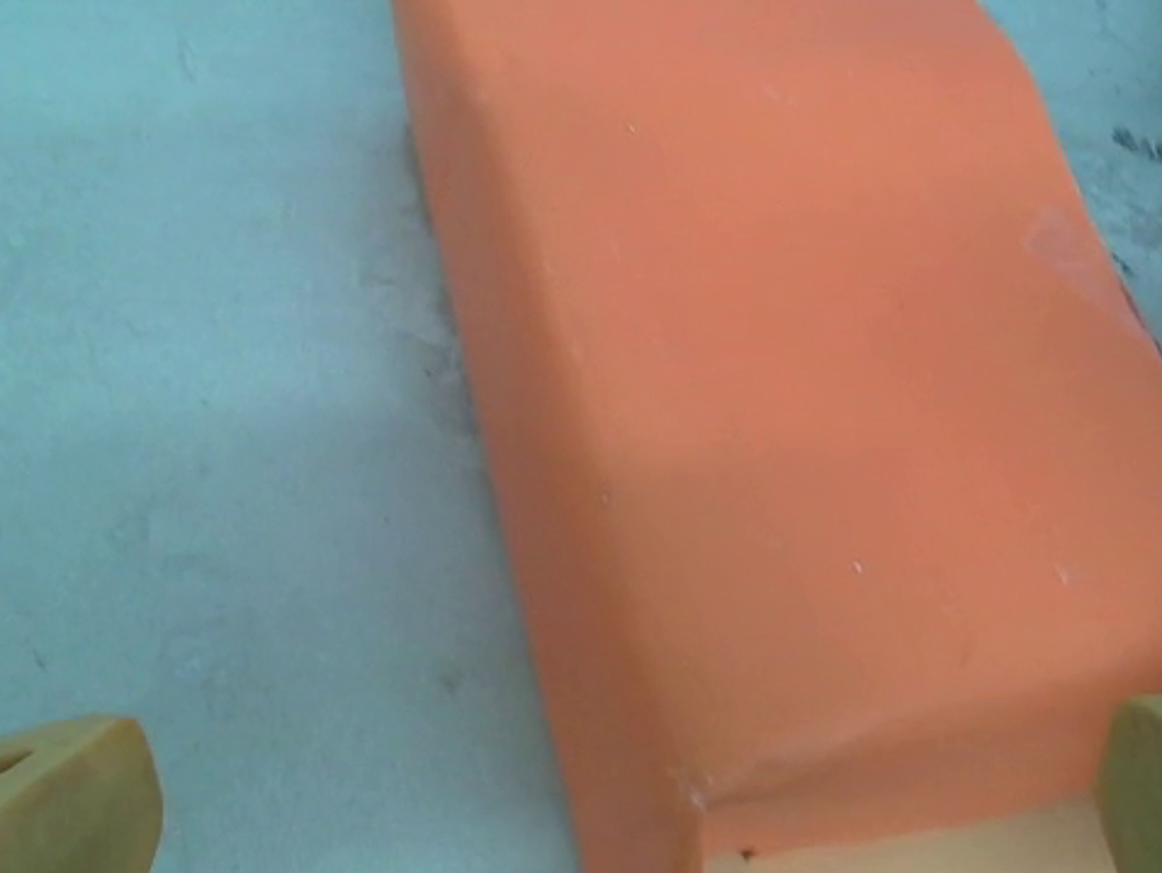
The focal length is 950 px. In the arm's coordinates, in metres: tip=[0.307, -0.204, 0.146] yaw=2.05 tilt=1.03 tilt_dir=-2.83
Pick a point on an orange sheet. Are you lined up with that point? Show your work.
Orange sheet: at (866, 492)
Where the gripper would land if lowered vertically: (454, 870)
Offset right in the image ≈ 0.063 m
Offset up in the image ≈ 0.060 m
Image right, in the arm's axes = (cos(yaw), sin(yaw)) = (cos(2.05), sin(2.05)) = (-0.461, 0.887)
Image up, in the arm's axes = (-sin(yaw), cos(yaw)) = (-0.887, -0.461)
Move = offset right × image right + offset up × image up = 0.063 × (-0.461, 0.887) + 0.060 × (-0.887, -0.461) = (-0.082, 0.028) m
Goal = tip + move = (0.307, -0.204) + (-0.082, 0.028) = (0.225, -0.176) m
Distance to move = √((-0.082)² + 0.028²) = 0.087 m
Lined up (within 0.02 m)? 0.087 ≥ 0.02, so no
